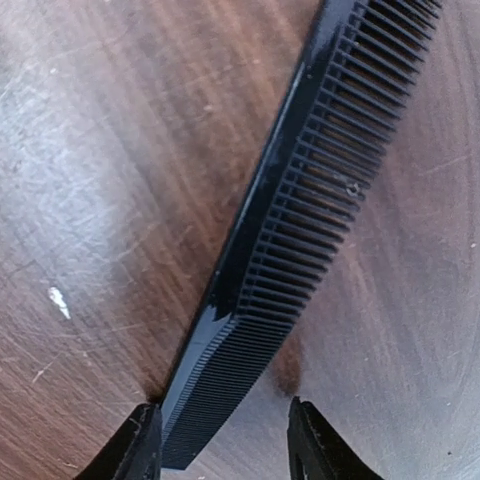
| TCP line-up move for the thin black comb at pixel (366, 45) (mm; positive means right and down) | (+27, -99) |
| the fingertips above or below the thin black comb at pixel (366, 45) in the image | below |
